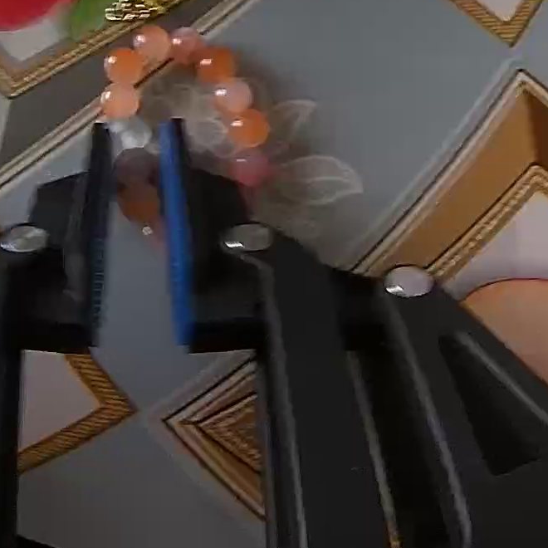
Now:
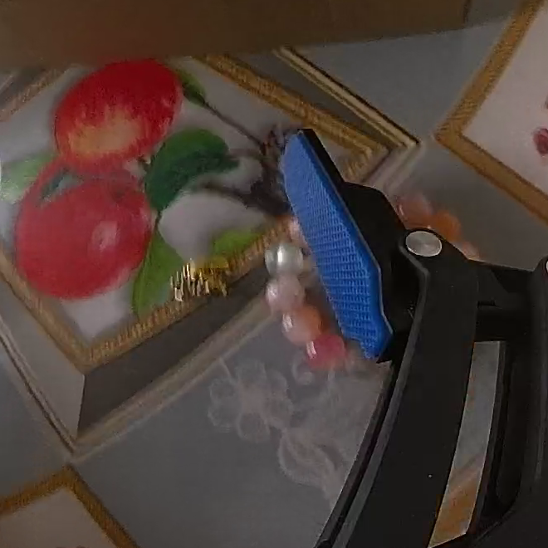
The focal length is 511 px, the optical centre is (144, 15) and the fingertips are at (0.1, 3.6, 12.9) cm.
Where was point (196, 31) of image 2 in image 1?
out of view
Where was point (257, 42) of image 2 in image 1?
out of view
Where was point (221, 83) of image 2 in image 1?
out of view
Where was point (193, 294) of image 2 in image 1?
[130, 16]
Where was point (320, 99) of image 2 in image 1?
out of view
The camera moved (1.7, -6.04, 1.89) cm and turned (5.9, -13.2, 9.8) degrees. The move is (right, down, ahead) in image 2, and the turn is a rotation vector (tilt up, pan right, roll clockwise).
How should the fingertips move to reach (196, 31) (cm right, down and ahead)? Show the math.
Same point in image 1: out of view, so can't triangulate
Depth ≈ 14.7 cm
Right of the camera = (x - centre x) * depth / focal length = (196 - 144) * 14.7 / 511 = 1.5 cm
Down from the camera = (y - centre y) * depth / focal length = (31 - 15) * 14.7 / 511 = 0.5 cm
Offset = (right, down, depth) - fingertips = (1.5, 0.5, 14.7) - (0.1, 3.6, 12.9) = (1.4, -3.1, 1.8) cm
Is that point where the fingertips would close? no
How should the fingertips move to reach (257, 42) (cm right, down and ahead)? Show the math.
Same point in image 1: out of view, so can't triangulate
Depth ≈ 14.8 cm
Right of the camera = (x - centre x) * depth / focal length = (257 - 144) * 14.8 / 511 = 3.3 cm
Down from the camera = (y - centre y) * depth / focal length = (42 - 15) * 14.8 / 511 = 0.8 cm
Offset = (right, down, depth) - fingertips = (3.3, 0.8, 14.8) - (0.1, 3.6, 12.9) = (3.2, -2.8, 1.9) cm
Is that point where the fingertips would close? no
